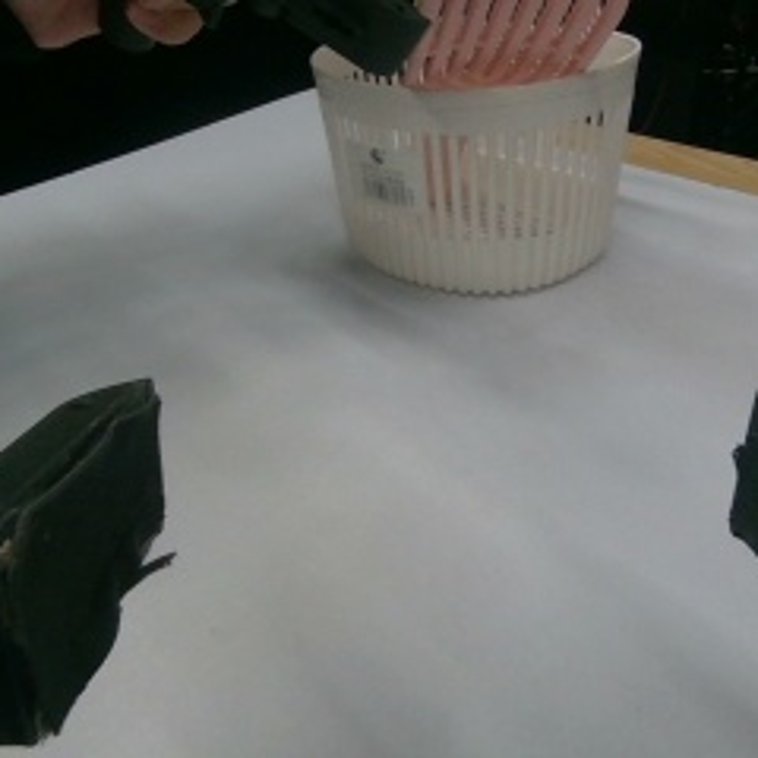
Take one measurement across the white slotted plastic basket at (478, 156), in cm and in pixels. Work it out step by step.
True size ~ 13.9 cm
Edge pixels: (332, 175), (623, 159)
Size in pixels = sqrt((623 - 332)**2 + (175 - 159)**2) = 291 px
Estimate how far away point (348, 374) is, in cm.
30.2
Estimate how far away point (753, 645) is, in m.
0.187
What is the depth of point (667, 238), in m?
0.365
